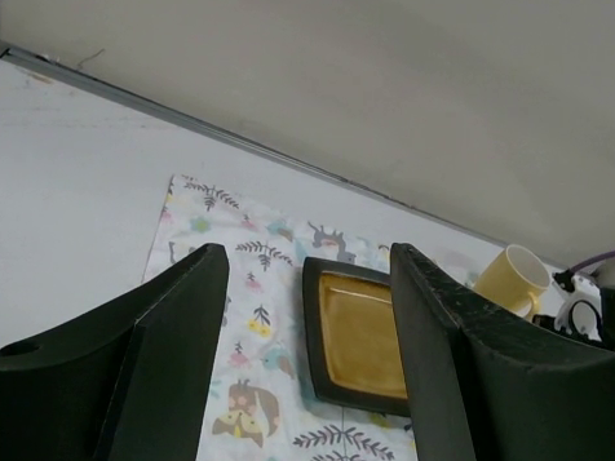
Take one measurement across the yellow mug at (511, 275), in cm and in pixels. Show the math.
Physical size: about 8.0 cm
Endpoints: (489, 264), (542, 292)
Size in the image = sqrt((542 - 489)^2 + (292 - 264)^2) = 60 px
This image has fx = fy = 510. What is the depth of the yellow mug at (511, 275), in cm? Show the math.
Distance = focal length * physical size / size in the image = 510 * 8.0 / 60 = 68.0 cm
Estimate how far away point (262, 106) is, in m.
0.768
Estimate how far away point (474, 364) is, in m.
0.069
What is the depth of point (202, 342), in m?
0.120
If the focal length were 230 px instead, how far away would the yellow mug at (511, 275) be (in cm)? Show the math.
Distance = focal length * physical size / size in the image = 230 * 8.0 / 60 = 30.7 cm
